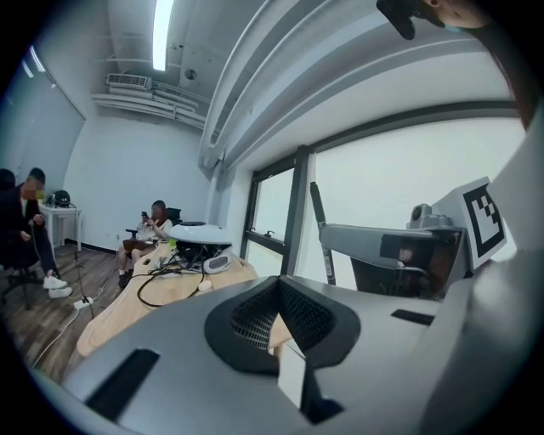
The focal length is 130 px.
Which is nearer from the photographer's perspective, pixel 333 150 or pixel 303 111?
pixel 303 111

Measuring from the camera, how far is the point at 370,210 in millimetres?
653

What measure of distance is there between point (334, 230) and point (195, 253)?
78.2 cm

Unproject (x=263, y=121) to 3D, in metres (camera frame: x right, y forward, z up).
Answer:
(-0.093, 1.071, 0.911)

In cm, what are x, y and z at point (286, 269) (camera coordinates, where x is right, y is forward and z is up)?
(10.3, 95.5, -41.6)

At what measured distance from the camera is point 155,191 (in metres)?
1.803

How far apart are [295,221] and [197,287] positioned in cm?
76.3

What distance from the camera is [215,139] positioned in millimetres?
2095

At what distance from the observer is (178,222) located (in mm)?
1745

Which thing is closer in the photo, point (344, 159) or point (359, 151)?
point (359, 151)

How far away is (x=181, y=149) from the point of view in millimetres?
2006

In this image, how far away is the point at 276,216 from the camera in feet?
4.446

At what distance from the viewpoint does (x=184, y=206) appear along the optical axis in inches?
84.87

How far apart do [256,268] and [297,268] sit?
27.56 inches

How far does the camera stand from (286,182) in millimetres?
1274

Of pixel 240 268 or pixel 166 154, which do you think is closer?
pixel 240 268

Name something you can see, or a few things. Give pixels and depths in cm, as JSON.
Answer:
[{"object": "marker", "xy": [317, 204], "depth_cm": 14.7}]

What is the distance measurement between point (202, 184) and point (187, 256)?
2.085 meters
